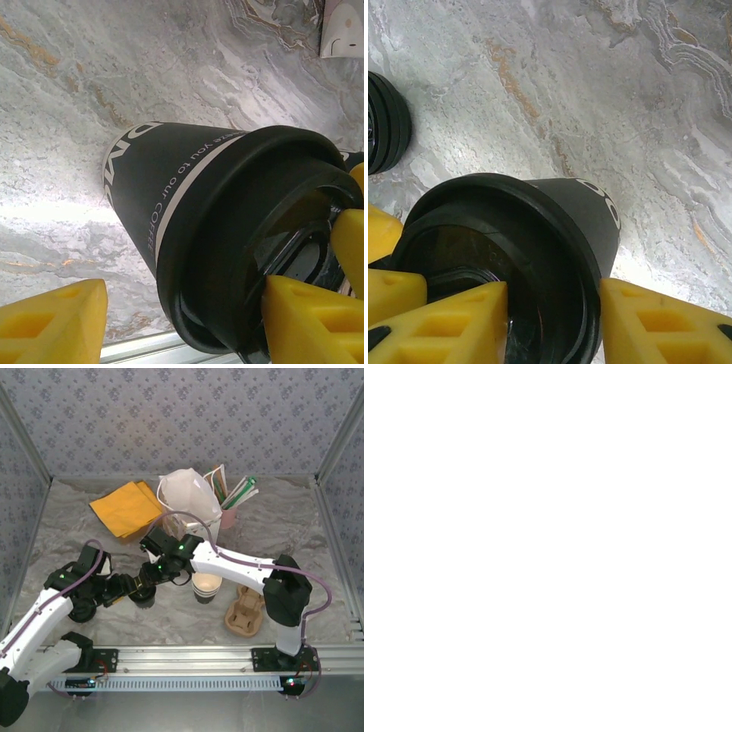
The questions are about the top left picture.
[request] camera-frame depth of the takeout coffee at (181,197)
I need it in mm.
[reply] 91 millimeters
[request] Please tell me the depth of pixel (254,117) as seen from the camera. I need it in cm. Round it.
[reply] 23 centimeters
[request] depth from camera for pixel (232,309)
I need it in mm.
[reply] 81 millimeters
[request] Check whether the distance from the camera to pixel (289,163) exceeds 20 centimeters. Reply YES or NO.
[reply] NO
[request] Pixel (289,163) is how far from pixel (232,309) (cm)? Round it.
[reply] 5 centimeters
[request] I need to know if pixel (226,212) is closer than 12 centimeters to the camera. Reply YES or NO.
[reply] YES
